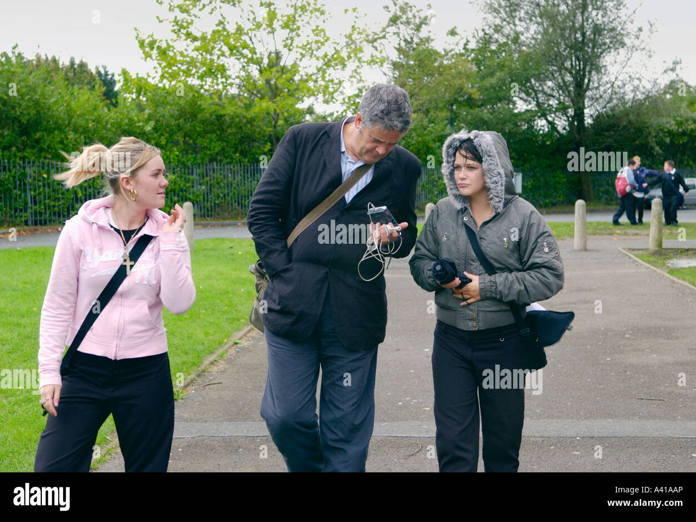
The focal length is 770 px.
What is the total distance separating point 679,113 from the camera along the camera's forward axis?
34.8m

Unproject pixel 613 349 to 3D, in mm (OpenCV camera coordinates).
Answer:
(2731, 910, 7949)

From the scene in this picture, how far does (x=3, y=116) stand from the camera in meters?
23.2

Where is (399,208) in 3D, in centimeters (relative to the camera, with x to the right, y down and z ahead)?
(25, -26, 379)

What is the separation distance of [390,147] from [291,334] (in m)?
0.98

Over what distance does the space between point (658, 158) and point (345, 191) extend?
3685 centimetres

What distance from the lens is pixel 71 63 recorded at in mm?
69000

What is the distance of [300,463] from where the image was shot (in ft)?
12.2

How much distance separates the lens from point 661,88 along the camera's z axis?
3472cm

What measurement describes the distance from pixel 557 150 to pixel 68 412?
34892 mm

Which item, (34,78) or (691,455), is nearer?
(691,455)

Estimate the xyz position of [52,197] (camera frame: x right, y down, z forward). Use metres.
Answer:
(-9.20, -1.97, 24.05)

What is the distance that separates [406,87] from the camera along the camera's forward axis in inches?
1407

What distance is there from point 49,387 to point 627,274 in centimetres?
1178

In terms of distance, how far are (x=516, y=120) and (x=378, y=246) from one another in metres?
31.9

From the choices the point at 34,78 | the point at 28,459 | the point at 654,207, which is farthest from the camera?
the point at 34,78

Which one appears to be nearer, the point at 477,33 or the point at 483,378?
the point at 483,378

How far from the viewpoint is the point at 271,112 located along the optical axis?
28500 millimetres

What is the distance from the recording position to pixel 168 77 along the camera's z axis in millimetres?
27859

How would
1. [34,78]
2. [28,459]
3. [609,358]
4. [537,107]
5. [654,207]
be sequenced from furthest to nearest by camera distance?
[537,107] → [34,78] → [654,207] → [609,358] → [28,459]

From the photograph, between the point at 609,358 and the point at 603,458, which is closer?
the point at 603,458

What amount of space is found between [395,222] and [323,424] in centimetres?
103

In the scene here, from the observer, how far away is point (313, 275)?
359 centimetres
